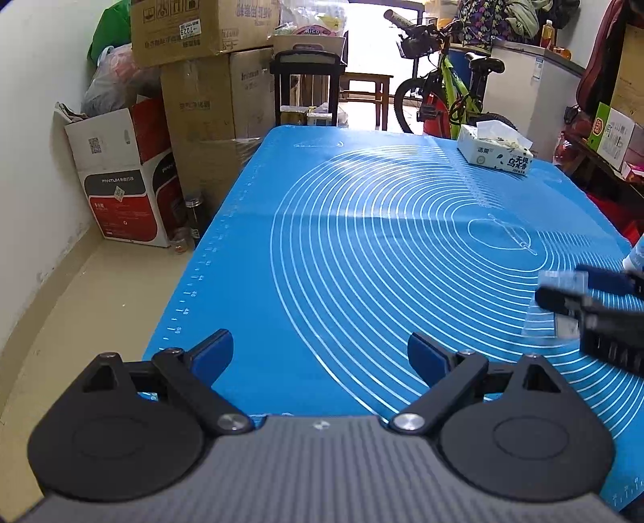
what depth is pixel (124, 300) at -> 806 millimetres.
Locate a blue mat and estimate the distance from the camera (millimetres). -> (362, 250), 290 millimetres
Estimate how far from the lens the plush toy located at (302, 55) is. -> Not in view.
